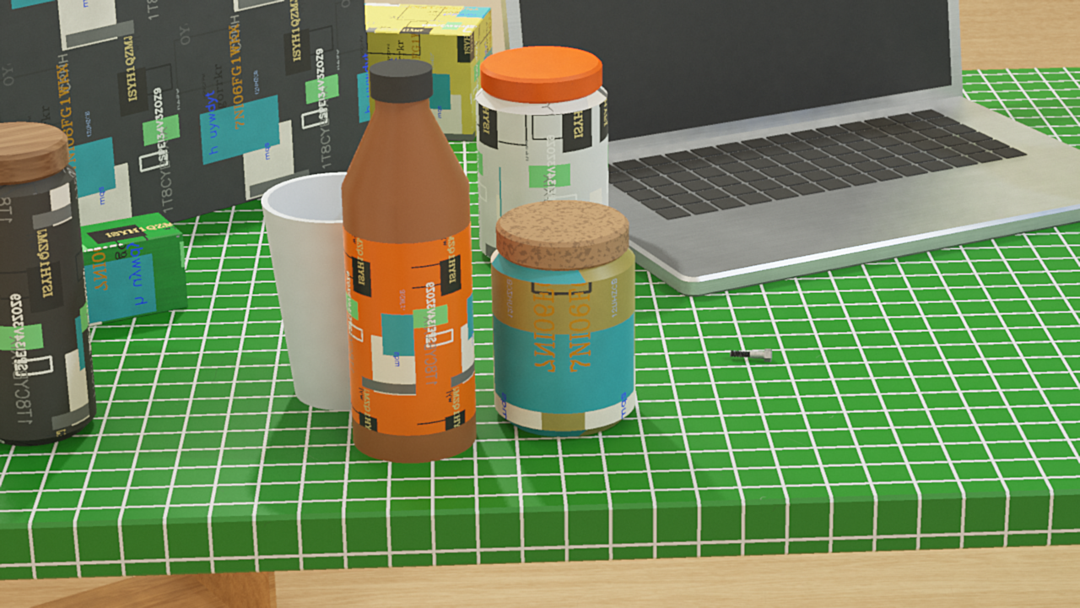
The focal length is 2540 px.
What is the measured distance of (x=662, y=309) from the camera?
143.2cm

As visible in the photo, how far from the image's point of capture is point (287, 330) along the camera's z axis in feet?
4.29

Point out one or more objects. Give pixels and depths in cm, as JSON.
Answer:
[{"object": "bottle", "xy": [408, 278], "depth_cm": 121.2}, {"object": "bolt", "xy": [753, 355], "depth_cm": 135.9}]

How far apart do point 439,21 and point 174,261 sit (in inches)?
14.40

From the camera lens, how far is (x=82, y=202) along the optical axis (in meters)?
1.53

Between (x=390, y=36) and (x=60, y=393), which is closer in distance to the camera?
(x=60, y=393)

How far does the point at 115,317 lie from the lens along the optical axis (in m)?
1.43

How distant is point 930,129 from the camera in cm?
168.9

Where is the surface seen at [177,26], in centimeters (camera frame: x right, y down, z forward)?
(-22.0, -16.9, 154.2)

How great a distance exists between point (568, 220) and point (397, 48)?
0.48 m

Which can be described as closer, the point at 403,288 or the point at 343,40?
the point at 403,288

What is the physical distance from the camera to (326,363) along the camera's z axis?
4.256 ft

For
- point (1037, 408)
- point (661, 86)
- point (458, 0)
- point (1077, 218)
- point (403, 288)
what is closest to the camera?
point (403, 288)

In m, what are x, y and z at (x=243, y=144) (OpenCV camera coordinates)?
(-0.187, -0.100, 1.600)

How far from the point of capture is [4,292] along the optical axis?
48.72 inches

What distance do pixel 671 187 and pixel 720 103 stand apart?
0.388 ft

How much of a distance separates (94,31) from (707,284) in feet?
1.29

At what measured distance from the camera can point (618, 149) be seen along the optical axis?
1.66 meters
